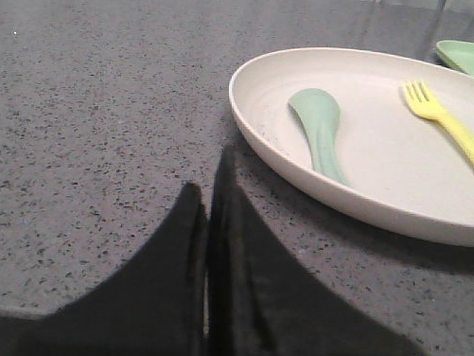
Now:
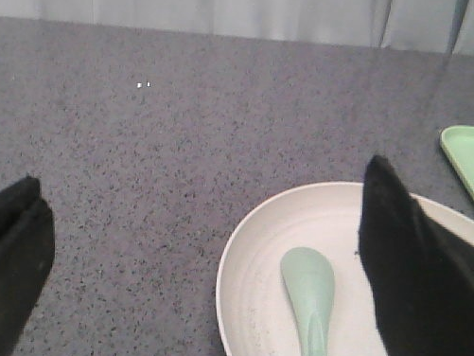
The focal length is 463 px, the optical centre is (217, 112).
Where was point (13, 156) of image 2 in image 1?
[24, 31]
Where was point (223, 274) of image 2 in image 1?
[235, 85]
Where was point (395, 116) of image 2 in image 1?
[391, 39]
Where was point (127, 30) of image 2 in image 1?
out of view
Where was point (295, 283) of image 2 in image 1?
[303, 106]
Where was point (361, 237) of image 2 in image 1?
on the gripper
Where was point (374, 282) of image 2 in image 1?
on the gripper
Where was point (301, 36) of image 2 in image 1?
out of view
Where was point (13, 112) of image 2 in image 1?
[23, 8]
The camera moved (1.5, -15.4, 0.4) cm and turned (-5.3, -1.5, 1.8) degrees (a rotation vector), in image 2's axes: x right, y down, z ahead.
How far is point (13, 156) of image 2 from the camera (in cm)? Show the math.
Same point in image 1: (24, 31)
Lens distortion: small
With the camera's turn undone = (24, 31) rotated by (5.3, 1.5, -1.8) degrees = (31, -7)
Parallax in y = -7 - 156 = -163 px
Pixels from centre = -7 - 112 = -119 px
Depth = (focal length * move down - pixels from centre * move ahead) / parallax = (463 * (-15.4) - (-119) * 0.4) / (-163) = (-7130.2 - (-47.6)) / (-163) = -7082.6 / (-163) = 43.5 cm
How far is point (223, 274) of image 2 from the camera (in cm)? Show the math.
Same point in image 1: (235, 85)
Lens distortion: small
With the camera's turn undone = (235, 85) rotated by (5.3, 1.5, -1.8) degrees = (246, 41)
Parallax in y = 41 - 274 = -233 px
Pixels from centre = 41 - 112 = -71 px
Depth = (focal length * move down - pixels from centre * move ahead) / parallax = (463 * (-15.4) - (-71) * 0.4) / (-233) = (-7130.2 - (-28.4)) / (-233) = -7101.8 / (-233) = 30.5 cm
